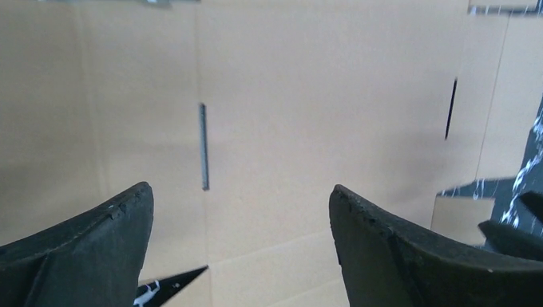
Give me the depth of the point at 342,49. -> About 26.1 cm.
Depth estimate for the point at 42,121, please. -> About 17.2 cm.
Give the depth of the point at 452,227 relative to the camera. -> About 41.5 cm.
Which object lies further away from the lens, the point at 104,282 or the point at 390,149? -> The point at 390,149.
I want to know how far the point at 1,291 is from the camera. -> About 5.4 cm.
